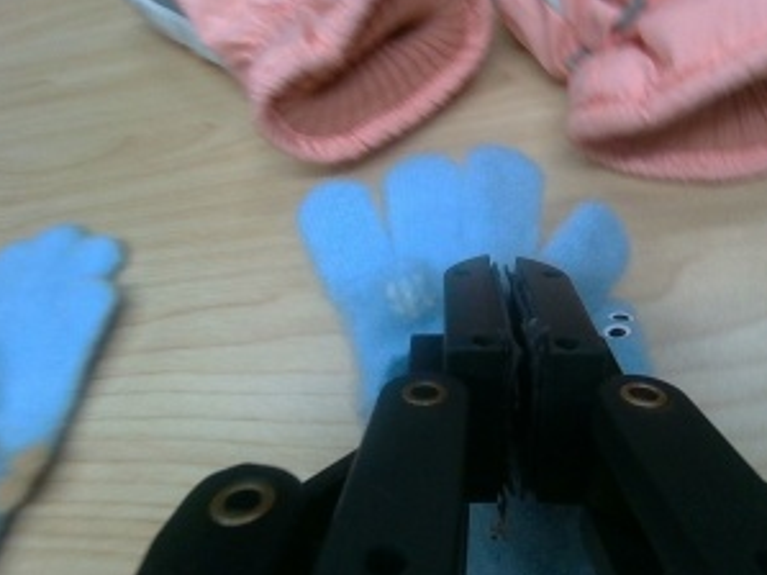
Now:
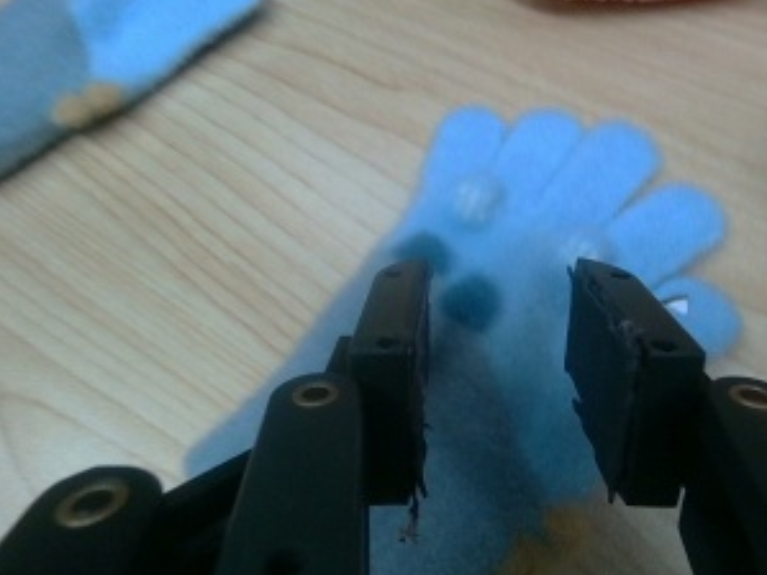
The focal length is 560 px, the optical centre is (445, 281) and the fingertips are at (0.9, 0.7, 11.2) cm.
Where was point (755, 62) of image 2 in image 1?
[512, 128]
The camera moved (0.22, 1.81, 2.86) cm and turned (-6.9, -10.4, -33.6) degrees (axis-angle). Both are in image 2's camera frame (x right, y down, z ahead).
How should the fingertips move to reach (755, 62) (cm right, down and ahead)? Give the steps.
Same point in image 1: (512, 128)
Lens distortion: small
With the camera's turn undone = (512, 128) rotated by (6.9, 10.4, 33.6) degrees = (720, 146)
Parallax in y = 146 − 62 = 84 px
Pixels from centre = 146 − 281 = -135 px
Depth = (focal length × move down − pixels from centre × move ahead) ÷ parallax = (560 × 1.81 − (-135) × 2.86) ÷ 84 = (1013.6 − (-386.1)) ÷ 84 = 1399.7 ÷ 84 = 16.7 cm
Right of the camera = (x − centre x) × depth ÷ focal length = (755 − 445) × 16.7 ÷ 560 = 9.2 cm
Down from the camera = (y − centre y) × depth ÷ focal length = (62 − 281) × 16.7 ÷ 560 = -6.5 cm
From the fingertips = (right, down, depth) − fingertips = (9.2, -6.5, 16.7) − (0.9, 0.7, 11.2) = (8.3, -7.2, 5.5) cm
Would the fingertips close on that exact spot? no
